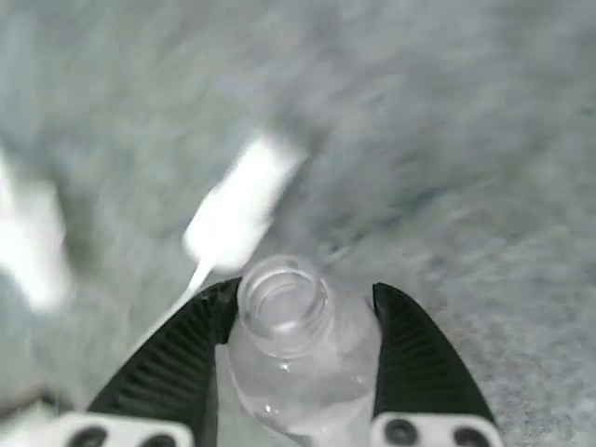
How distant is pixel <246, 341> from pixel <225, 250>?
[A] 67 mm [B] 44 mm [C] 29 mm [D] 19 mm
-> C
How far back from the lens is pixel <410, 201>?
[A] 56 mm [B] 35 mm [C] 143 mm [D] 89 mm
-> C
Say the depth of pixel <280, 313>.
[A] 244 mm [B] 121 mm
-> B
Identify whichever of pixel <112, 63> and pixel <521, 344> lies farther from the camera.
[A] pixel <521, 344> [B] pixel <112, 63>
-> A
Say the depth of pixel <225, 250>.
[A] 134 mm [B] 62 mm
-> A
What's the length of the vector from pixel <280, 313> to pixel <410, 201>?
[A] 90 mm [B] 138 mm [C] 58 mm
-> C
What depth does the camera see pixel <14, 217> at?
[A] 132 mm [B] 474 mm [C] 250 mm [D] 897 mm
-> A
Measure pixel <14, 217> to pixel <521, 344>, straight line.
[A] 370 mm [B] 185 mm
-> B
